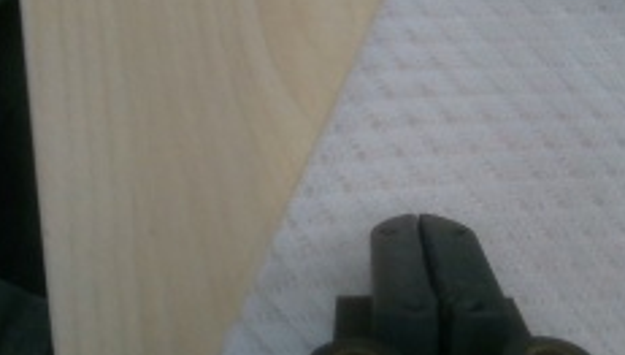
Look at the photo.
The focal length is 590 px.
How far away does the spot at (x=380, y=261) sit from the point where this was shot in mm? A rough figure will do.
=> 84 mm
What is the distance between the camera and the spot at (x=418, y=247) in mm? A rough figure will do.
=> 87 mm
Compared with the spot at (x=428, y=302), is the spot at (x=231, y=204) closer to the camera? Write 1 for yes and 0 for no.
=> 0
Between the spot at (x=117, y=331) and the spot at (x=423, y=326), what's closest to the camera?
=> the spot at (x=423, y=326)
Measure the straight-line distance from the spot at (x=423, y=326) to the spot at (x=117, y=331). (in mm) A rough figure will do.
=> 67 mm
